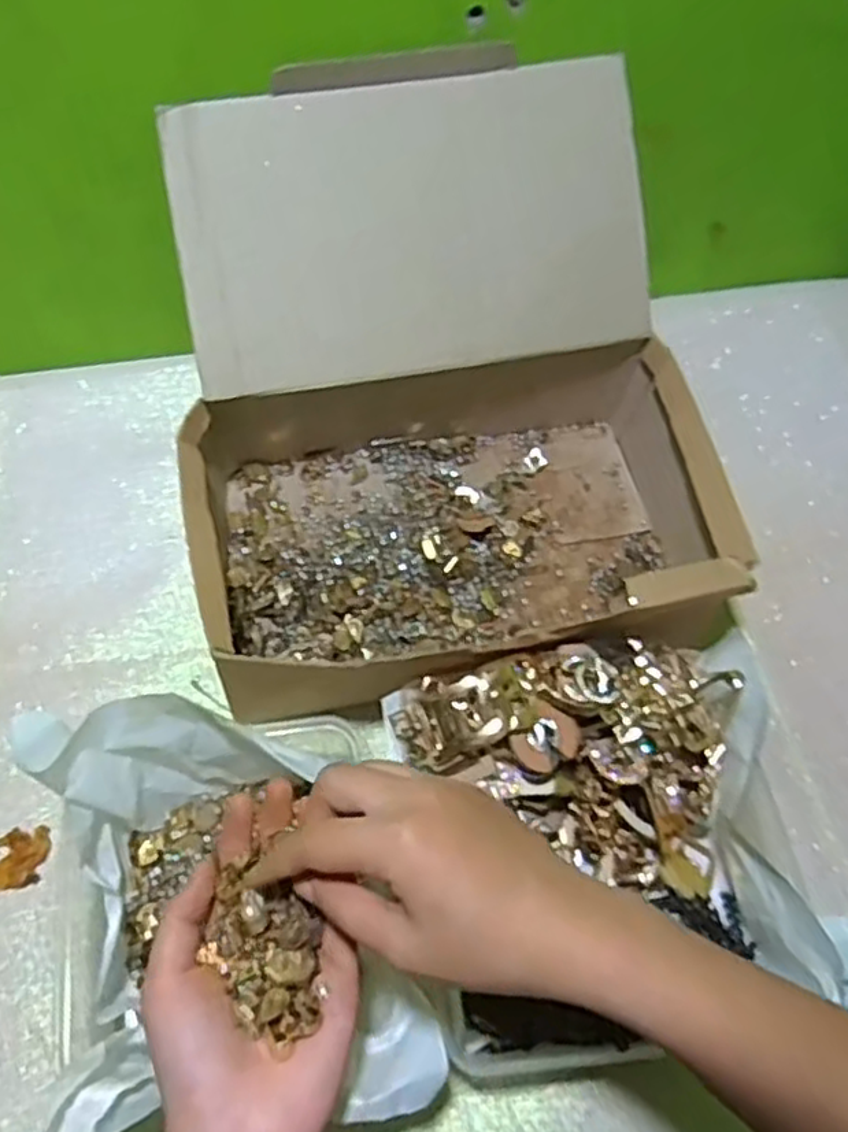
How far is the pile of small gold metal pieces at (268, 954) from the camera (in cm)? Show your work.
Endpoints: (253, 859), (253, 1037)
Actual size ≈ 7.4 cm
Apparent size = 1037 − 859 = 178 px
Focal length ≈ 840 px
Depth = focal length × actual size ÷ apparent size = 840 × 7.4 ÷ 178 = 34.9 cm
